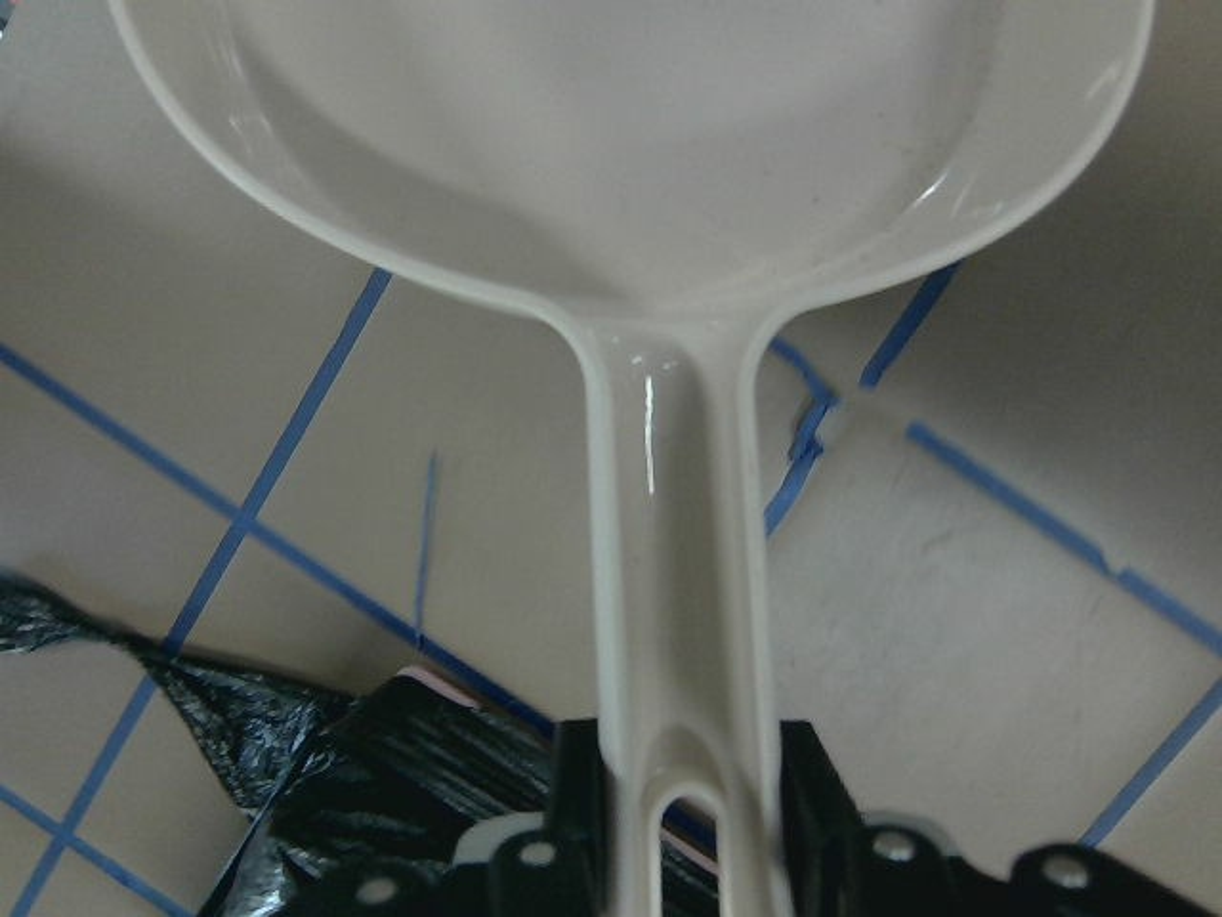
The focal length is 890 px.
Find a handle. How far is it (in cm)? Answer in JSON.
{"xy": [690, 726], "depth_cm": 15.1}
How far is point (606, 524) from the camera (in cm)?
15.7
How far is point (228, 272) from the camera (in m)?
0.47
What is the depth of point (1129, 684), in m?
0.45
